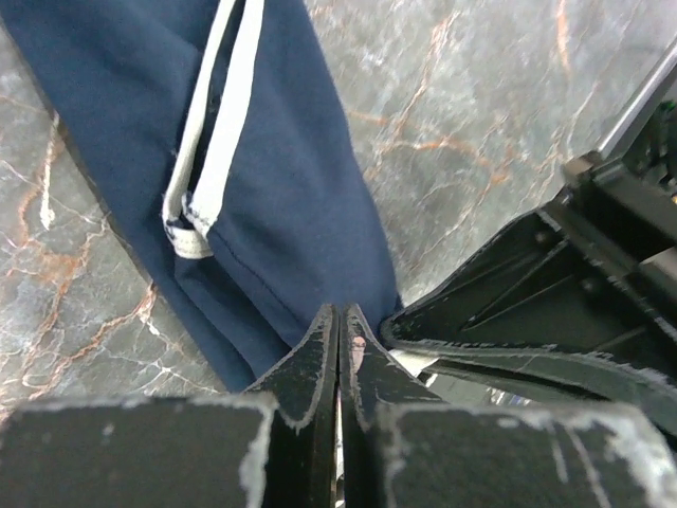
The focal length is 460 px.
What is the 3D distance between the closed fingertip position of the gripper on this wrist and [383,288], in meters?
0.050

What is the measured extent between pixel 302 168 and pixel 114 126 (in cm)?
6.3

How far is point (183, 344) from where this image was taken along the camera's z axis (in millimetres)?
156

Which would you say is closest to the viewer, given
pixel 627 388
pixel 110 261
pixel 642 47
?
pixel 627 388

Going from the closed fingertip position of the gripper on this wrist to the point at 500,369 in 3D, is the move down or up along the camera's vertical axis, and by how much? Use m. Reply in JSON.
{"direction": "down", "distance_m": 0.023}

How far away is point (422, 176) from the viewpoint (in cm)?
21.6

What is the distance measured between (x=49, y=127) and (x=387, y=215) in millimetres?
130

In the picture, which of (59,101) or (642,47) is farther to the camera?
(642,47)

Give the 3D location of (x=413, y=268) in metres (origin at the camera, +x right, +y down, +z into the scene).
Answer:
(0.035, 0.007, 0.215)

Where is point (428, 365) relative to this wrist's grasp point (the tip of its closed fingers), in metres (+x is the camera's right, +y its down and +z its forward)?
(0.035, 0.025, 0.031)

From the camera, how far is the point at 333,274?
0.179m

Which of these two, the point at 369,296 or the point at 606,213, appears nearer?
the point at 606,213

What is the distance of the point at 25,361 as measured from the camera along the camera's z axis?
0.132 metres

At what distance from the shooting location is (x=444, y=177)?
0.738 ft

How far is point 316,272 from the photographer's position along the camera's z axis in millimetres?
175

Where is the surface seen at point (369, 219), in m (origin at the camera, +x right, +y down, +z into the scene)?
(0.013, -0.014, 0.191)

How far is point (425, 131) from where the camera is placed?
0.710ft

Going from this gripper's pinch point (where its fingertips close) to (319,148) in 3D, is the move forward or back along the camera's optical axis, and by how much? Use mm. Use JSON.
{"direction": "forward", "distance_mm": 26}

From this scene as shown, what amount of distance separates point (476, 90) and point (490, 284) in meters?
0.114

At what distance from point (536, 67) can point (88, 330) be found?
26.6 cm

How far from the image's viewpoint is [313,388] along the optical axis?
81 mm

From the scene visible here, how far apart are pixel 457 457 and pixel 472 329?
14.2 centimetres

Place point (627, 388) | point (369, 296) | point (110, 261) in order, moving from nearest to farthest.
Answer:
point (627, 388) < point (110, 261) < point (369, 296)

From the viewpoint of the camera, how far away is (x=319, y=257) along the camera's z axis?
175mm

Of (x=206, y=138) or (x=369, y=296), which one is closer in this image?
(x=206, y=138)

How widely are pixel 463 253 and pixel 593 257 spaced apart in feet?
0.303

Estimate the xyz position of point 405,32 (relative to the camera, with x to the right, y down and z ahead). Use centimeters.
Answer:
(3.1, -10.1, 20.8)
